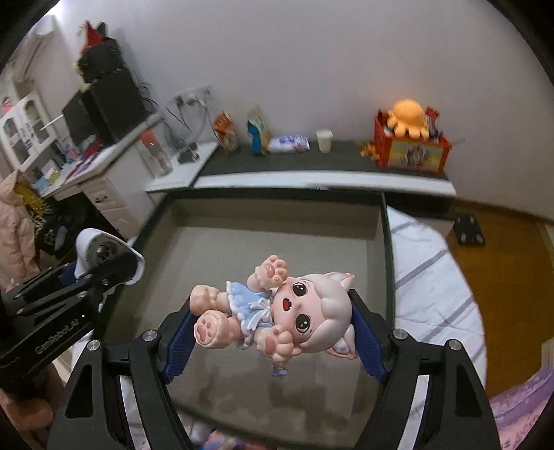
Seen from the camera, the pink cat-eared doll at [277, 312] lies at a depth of 84 mm.
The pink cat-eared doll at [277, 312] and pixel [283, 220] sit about 177 mm from each other.
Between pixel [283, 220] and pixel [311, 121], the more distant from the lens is pixel [311, 121].
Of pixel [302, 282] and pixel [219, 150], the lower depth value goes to pixel [302, 282].
